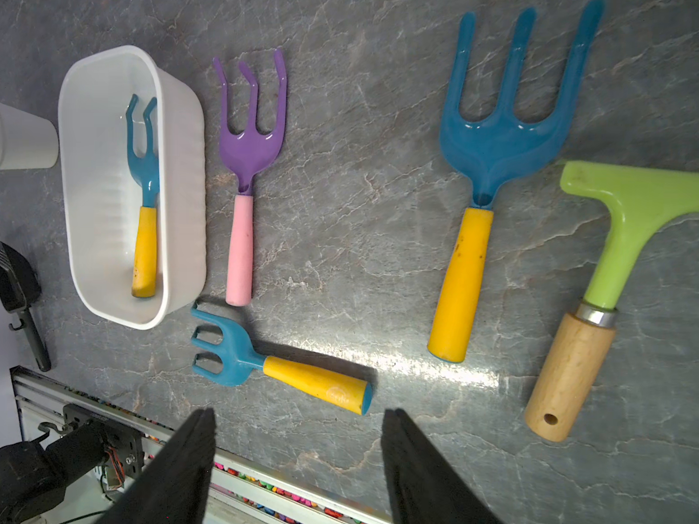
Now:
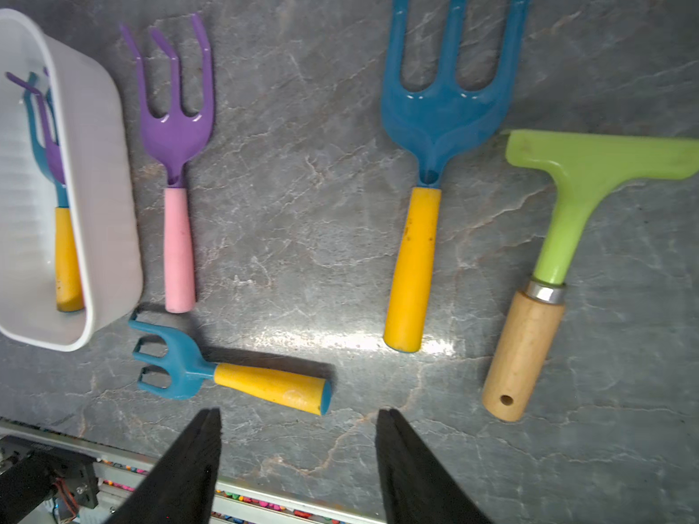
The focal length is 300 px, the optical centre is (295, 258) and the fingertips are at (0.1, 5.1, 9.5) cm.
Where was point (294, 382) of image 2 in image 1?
[338, 381]
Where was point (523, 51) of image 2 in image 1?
[582, 88]
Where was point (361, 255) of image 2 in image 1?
[410, 267]
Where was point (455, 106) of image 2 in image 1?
[511, 136]
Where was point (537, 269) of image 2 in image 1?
[588, 293]
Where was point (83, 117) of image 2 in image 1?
[176, 133]
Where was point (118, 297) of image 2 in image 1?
[185, 287]
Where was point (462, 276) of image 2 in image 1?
[510, 295]
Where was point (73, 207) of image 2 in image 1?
[162, 208]
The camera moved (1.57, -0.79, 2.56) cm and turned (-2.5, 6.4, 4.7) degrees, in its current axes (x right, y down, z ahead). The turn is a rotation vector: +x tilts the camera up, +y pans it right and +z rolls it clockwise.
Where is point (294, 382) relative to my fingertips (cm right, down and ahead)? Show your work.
Match in image 1: (338, 381)
Lens distortion: small
Corrected for the turn = (338, 381) rotated by (2.5, -6.4, -4.7) degrees = (313, 362)
Disparity in y = 362 - 382 = -20 px
Pixels from centre = 362 - 258 = 104 px
Depth = (focal length × move down - pixels from centre × move ahead) / disparity = (300 × (-0.79) - 104 × 2.56) / (-20) = (-237 - 266.24) / (-20) = -503.24 / (-20) = 25.2 cm
Right of the camera ≈ -0.1 cm
Down from the camera ≈ 9.7 cm
From the fingertips = (right, down, depth) - fingertips = (-0.1, 9.7, 25.2) - (0.1, 5.1, 9.5) = (-0.2, 4.6, 15.7) cm
Is that point where the fingertips would close? no
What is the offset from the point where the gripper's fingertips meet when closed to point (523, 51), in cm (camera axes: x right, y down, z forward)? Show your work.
Match in image 1: (582, 88)
Lens distortion: small
Corrected for the turn = (582, 88) rotated by (2.5, -6.4, -4.7) degrees = (516, 66)
Disparity in y = 66 - 51 = 15 px
Pixels from centre = 66 - 258 = -192 px
Depth = (focal length × move down - pixels from centre × move ahead) / disparity = (300 × (-0.79) - (-192) × 2.56) / 15 = (-237 - (-491.52)) / 15 = 254.52 / 15 = 17.0 cm
Right of the camera ≈ 13.0 cm
Down from the camera ≈ -11.0 cm
From the fingertips = (right, down, depth) - fingertips = (13.0, -11.0, 17.0) - (0.1, 5.1, 9.5) = (12.9, -16.1, 7.5) cm
Is that point where the fingertips would close? no
